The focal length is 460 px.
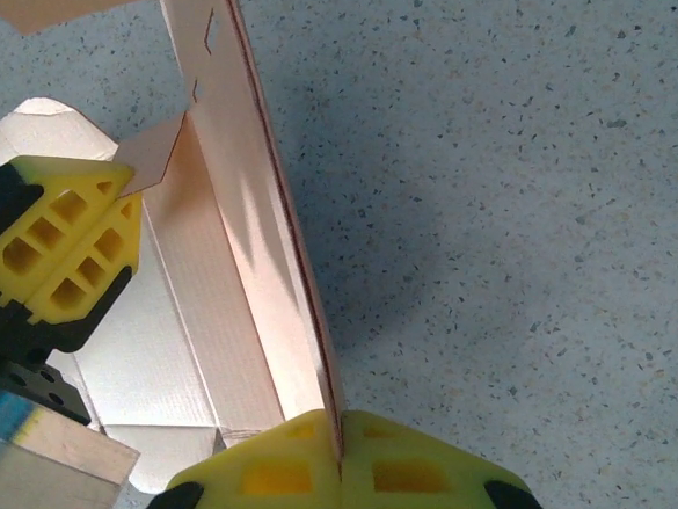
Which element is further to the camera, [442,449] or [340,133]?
[340,133]

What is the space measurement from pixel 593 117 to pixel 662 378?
0.12 meters

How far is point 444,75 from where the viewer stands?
0.723 ft

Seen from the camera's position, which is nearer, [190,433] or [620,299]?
[620,299]

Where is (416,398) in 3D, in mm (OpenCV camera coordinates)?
(39, 72, 225)

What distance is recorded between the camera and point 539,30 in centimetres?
20.9

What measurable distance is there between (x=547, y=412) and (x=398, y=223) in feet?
0.37

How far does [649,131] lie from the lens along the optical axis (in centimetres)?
19.7

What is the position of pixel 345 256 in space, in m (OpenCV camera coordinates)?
(0.004, 0.001, 0.235)

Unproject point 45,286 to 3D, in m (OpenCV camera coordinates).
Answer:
(-0.099, 0.011, 0.151)

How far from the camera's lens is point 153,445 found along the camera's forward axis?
0.25 m

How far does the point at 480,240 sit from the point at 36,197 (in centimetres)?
18.0

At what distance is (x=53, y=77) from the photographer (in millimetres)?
287

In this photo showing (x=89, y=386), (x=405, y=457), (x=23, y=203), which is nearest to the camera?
(x=405, y=457)

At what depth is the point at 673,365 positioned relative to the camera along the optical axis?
0.19 m

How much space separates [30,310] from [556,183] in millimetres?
216

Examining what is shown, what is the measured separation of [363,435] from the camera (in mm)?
78

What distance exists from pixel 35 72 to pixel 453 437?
33.5cm

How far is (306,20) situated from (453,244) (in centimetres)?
14.0

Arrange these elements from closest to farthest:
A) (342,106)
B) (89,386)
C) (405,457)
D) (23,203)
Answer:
1. (405,457)
2. (23,203)
3. (342,106)
4. (89,386)

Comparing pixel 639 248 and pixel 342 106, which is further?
pixel 342 106

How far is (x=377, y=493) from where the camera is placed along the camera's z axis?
6.1 cm

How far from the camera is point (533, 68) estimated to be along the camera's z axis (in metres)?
0.21
